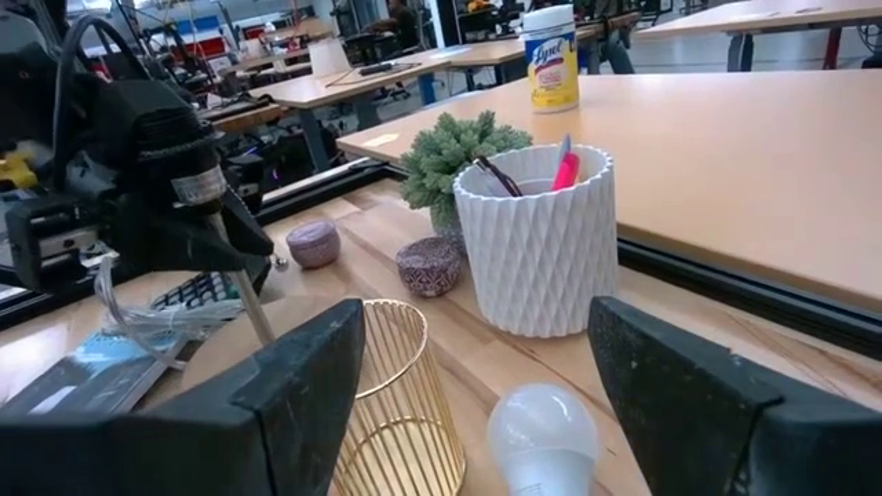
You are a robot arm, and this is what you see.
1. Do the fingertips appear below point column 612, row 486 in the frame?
no
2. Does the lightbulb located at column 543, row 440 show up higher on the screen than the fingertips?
no
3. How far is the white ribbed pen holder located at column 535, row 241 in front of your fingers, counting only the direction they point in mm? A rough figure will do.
189
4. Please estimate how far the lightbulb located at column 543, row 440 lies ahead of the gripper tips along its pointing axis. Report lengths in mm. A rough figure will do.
76
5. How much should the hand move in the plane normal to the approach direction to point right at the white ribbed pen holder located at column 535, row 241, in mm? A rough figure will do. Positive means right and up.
(52, -47)
